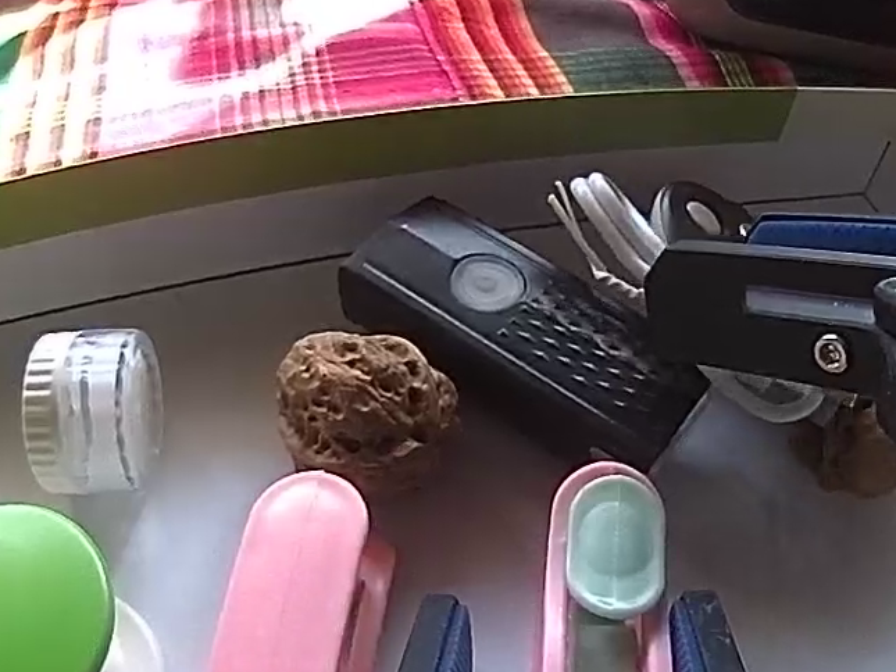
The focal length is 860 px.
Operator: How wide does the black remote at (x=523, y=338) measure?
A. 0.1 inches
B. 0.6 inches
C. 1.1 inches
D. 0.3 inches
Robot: C. 1.1 inches
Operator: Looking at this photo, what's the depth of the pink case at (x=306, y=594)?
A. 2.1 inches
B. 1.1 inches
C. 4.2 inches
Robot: C. 4.2 inches
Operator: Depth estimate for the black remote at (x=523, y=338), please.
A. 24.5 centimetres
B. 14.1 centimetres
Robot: B. 14.1 centimetres
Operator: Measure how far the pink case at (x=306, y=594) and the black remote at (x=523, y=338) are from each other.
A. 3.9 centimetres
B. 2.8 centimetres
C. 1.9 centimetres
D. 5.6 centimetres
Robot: D. 5.6 centimetres
